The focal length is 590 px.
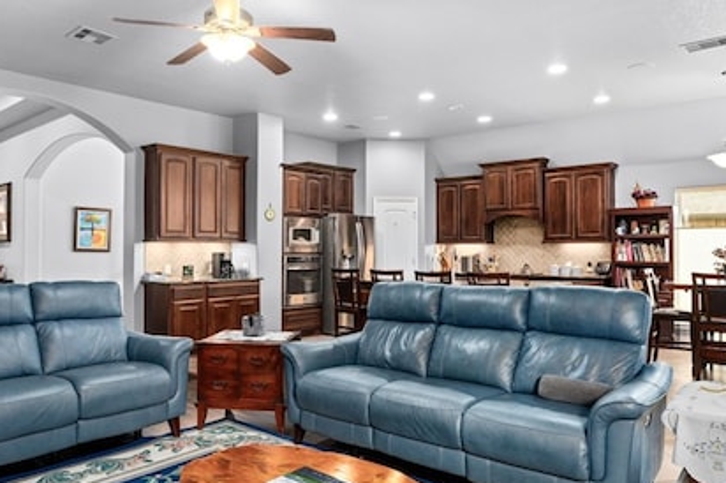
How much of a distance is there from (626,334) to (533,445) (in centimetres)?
96

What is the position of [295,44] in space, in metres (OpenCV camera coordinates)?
(-0.59, -1.69, 5.08)

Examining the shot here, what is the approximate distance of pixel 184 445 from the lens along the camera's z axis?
3.73m

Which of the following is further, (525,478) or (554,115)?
(554,115)

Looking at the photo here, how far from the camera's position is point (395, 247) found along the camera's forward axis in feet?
30.7

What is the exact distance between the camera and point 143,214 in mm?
6950

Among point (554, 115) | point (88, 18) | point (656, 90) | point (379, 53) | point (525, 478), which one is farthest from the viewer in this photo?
point (554, 115)

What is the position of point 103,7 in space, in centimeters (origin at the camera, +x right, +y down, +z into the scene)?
(-188, -169, 426)

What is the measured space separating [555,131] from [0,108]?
7538mm

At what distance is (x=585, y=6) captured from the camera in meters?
4.24

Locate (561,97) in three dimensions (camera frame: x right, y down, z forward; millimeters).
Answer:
(2301, -1664, 6840)

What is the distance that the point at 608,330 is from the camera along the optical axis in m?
3.30

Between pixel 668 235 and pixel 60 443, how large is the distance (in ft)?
23.5

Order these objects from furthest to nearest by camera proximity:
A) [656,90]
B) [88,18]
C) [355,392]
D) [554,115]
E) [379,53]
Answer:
[554,115] → [656,90] → [379,53] → [88,18] → [355,392]

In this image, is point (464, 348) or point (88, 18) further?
point (88, 18)

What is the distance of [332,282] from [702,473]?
6668mm

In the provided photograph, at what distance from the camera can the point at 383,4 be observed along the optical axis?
13.8 feet

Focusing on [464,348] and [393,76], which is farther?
[393,76]

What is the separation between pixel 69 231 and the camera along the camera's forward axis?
335 inches

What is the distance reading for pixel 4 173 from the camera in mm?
8895

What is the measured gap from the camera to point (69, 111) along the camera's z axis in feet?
21.4

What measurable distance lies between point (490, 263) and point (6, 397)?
23.6 feet

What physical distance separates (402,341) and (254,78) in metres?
3.47
